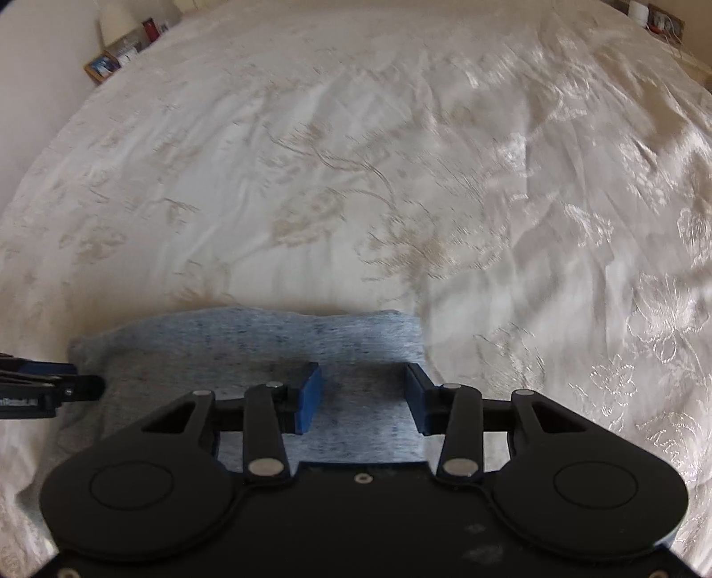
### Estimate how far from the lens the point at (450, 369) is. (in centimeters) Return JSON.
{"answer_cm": 19.1}

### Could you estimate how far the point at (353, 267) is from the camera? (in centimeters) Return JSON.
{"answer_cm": 23.6}

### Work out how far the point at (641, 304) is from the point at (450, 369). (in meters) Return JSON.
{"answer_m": 0.165}

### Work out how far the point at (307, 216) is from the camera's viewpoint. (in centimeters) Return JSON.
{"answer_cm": 26.7}

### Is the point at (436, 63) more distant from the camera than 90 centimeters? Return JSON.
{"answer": false}

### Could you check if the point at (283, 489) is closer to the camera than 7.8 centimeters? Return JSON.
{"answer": true}

